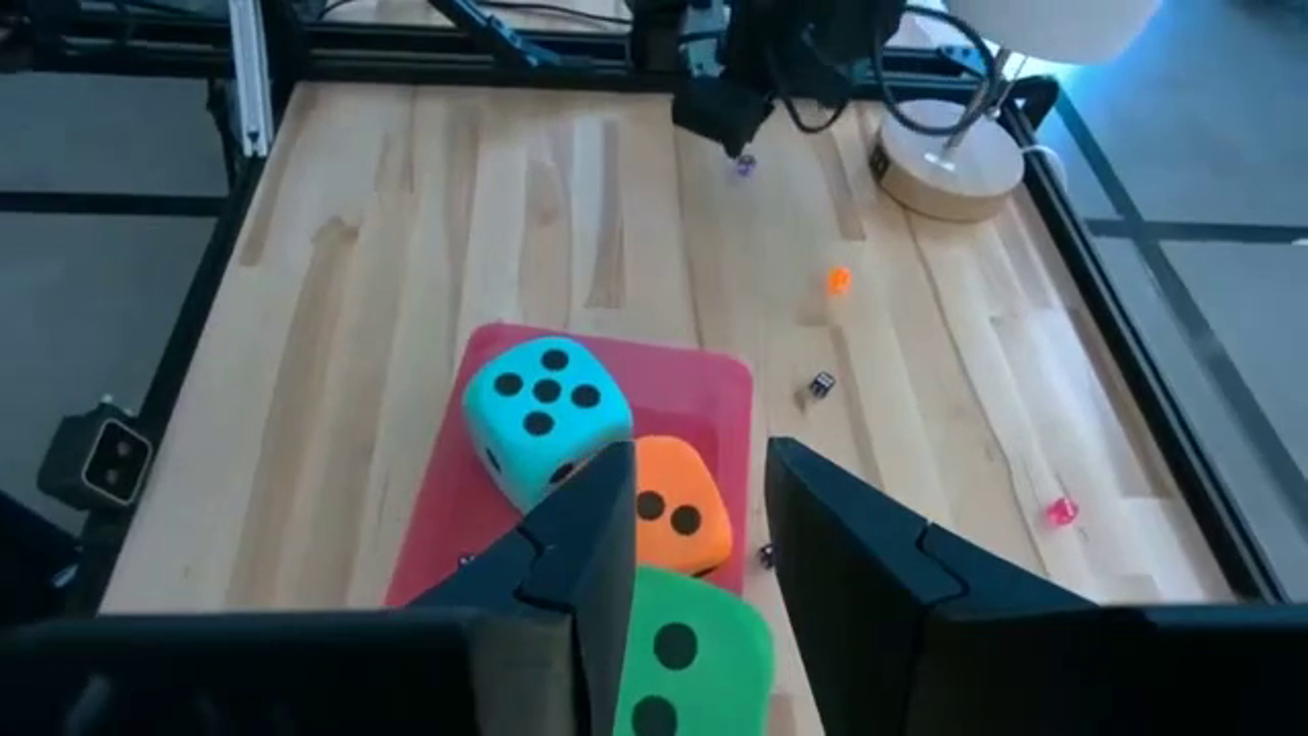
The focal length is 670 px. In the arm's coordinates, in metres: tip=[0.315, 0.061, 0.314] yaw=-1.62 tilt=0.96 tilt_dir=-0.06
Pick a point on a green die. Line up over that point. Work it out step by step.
Green die: pixel (685, 655)
Where the gripper would land: (667, 666)
Gap right in the picture ≈ 0.007 m
Gap up in the picture ≈ 0.003 m
Picture right, in the arm's axes = (cos(yaw), sin(yaw)) = (cos(-1.62), sin(-1.62)) = (-0.049, -0.999)
Picture up, in the arm's axes = (-sin(yaw), cos(yaw)) = (0.999, -0.049)
Move = gap right × picture right + gap up × picture up = 0.007 × (-0.049, -0.999) + 0.003 × (0.999, -0.049) = (0.003, -0.007) m
New position = tip + move = (0.315, 0.061) + (0.003, -0.007) = (0.318, 0.054) m
Length of the move = √(0.003² + (-0.007)²) = 0.008 m
Lined up before moving (within 0.02 m)? 0.008 < 0.02, so yes
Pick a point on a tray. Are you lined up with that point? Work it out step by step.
Tray: pixel (454, 491)
Where the gripper would land: (667, 666)
Gap right in the picture ≈ -0.133 m
Gap up in the picture ≈ 0.131 m
Picture right, in the arm's axes = (cos(yaw), sin(yaw)) = (cos(-1.62), sin(-1.62)) = (-0.049, -0.999)
Picture up, in the arm's axes = (-sin(yaw), cos(yaw)) = (0.999, -0.049)
Move = gap right × picture right + gap up × picture up = -0.133 × (-0.049, -0.999) + 0.131 × (0.999, -0.049) = (0.137, 0.126) m
New position = tip + move = (0.315, 0.061) + (0.137, 0.126) = (0.452, 0.187) m
Length of the move = √(0.137² + 0.126²) = 0.186 m
Lined up (within 0.02 m)? 0.186 ≥ 0.02, so no
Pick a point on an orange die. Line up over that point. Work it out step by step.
Orange die: pixel (679, 503)
Where the gripper would land: (667, 666)
Gap right in the picture ≈ 0.011 m
Gap up in the picture ≈ 0.096 m
Picture right, in the arm's axes = (cos(yaw), sin(yaw)) = (cos(-1.62), sin(-1.62)) = (-0.049, -0.999)
Picture up, in the arm's axes = (-sin(yaw), cos(yaw)) = (0.999, -0.049)
Move = gap right × picture right + gap up × picture up = 0.011 × (-0.049, -0.999) + 0.096 × (0.999, -0.049) = (0.095, -0.016) m
New position = tip + move = (0.315, 0.061) + (0.095, -0.016) = (0.410, 0.045) m
Length of the move = √(0.095² + (-0.016)²) = 0.096 m
Lined up before moving (within 0.02 m)? 0.096 ≥ 0.02, so no
